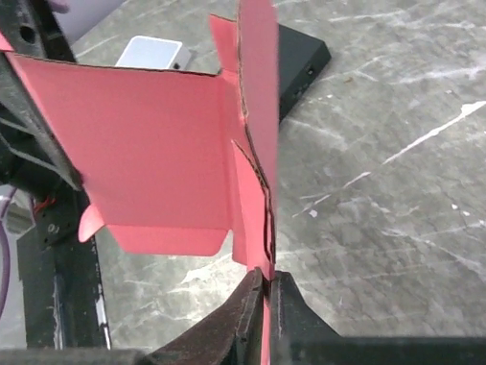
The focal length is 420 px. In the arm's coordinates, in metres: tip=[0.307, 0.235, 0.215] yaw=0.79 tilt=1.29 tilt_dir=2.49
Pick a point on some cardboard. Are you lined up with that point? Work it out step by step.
Cardboard: pixel (167, 133)
Going straight down, the gripper lands at: (388, 346)
Error right in the picture: about -0.050 m
Error up in the picture: about 0.072 m
Picture right, in the arm's axes = (cos(yaw), sin(yaw)) = (cos(0.79), sin(0.79)) = (0.704, 0.710)
Picture up, in the arm's axes = (-sin(yaw), cos(yaw)) = (-0.710, 0.704)
Move = error right * picture right + error up * picture up = -0.050 * (0.704, 0.710) + 0.072 * (-0.710, 0.704) = (-0.086, 0.015) m
New position = tip + move = (0.307, 0.235) + (-0.086, 0.015) = (0.221, 0.250) m
Length of the move = sqrt((-0.086)^2 + 0.015^2) = 0.087 m
Lined up (within 0.02 m)? 0.087 >= 0.02, so no
